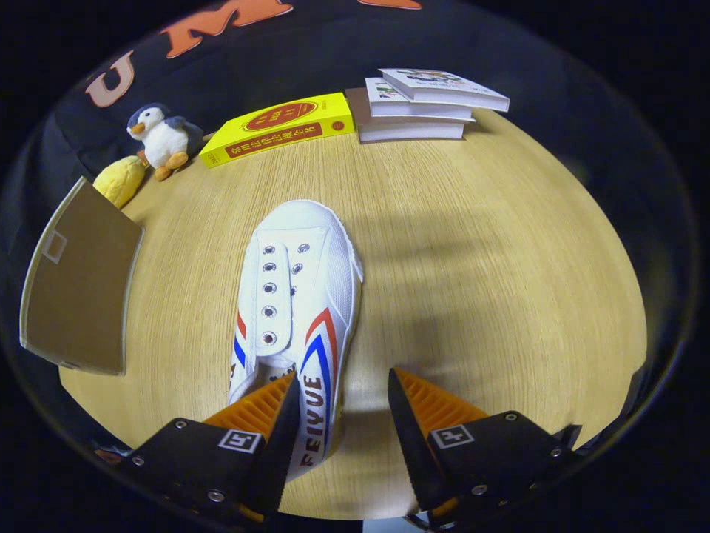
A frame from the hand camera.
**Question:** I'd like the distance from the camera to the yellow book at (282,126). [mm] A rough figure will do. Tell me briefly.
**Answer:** In this image, the depth of the yellow book at (282,126) is roughly 325 mm.

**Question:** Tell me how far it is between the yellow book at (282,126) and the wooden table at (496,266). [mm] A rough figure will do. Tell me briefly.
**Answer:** Between the yellow book at (282,126) and the wooden table at (496,266), the distance is 387 mm.

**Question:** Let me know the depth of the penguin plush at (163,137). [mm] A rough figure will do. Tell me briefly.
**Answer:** The estimated depth of the penguin plush at (163,137) from the camera is 335 mm.

